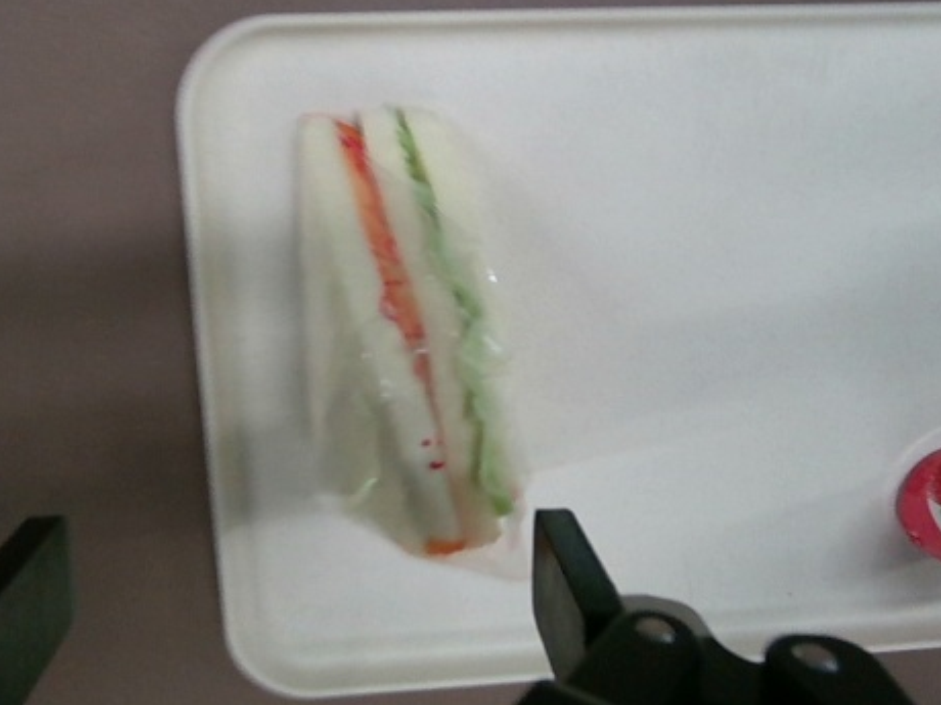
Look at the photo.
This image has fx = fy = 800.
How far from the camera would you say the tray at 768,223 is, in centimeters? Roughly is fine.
30 centimeters
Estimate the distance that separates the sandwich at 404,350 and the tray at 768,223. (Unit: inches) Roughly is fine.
6 inches
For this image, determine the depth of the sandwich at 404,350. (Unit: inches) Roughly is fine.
10 inches
